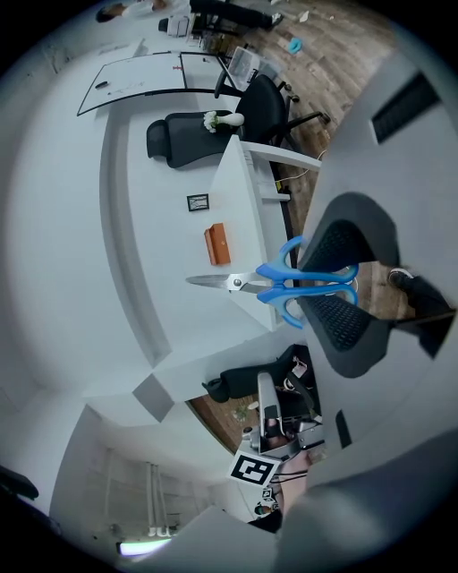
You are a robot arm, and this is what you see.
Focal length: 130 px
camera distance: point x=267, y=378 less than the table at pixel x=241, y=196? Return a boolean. true
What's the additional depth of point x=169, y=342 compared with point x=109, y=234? ~31.0 centimetres
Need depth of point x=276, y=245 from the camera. ~136.4 centimetres
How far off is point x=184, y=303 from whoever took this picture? ~115.4 centimetres
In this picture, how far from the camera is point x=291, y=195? ~123.0 centimetres
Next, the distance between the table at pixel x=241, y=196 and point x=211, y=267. ~70.5 centimetres
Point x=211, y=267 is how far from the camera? ~118.2 centimetres
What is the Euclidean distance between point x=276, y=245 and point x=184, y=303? ~109.6 centimetres
